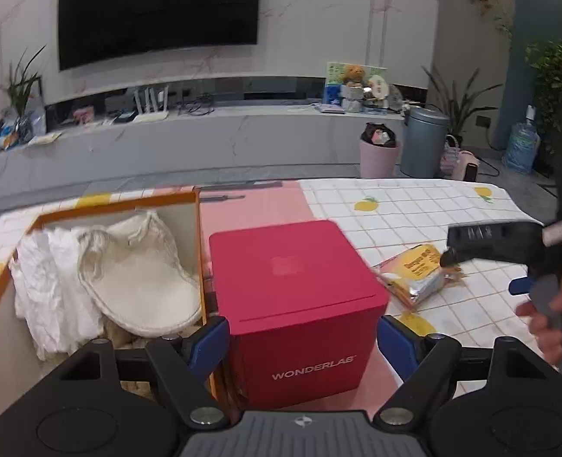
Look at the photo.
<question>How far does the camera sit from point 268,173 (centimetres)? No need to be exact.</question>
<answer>169</answer>
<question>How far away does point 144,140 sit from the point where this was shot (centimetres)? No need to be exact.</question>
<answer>158</answer>
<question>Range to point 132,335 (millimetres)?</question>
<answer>251</answer>
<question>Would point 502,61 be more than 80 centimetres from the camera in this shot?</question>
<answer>yes</answer>
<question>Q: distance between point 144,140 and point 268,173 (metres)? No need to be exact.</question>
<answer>0.70</answer>
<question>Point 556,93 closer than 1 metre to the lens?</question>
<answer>no</answer>
